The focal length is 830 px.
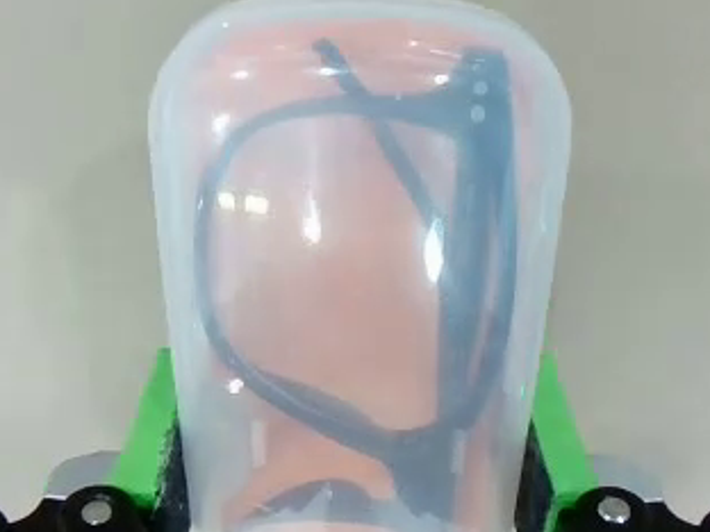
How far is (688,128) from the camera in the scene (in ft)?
0.582

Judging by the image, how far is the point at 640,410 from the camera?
20.3 centimetres

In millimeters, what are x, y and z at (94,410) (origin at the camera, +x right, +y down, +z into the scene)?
(-75, 43, 232)

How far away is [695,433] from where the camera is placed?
0.665 feet

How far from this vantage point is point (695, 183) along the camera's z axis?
0.595 feet

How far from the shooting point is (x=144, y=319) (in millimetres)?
218

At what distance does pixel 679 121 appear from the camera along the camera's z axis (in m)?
0.177

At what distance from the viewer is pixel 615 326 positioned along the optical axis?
0.646ft

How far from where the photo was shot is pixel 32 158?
0.209 metres

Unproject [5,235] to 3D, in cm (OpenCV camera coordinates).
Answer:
(-9.7, -0.7, 21.8)

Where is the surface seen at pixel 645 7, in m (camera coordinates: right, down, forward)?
(0.065, -0.056, 0.170)

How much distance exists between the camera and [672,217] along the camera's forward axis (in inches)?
7.29
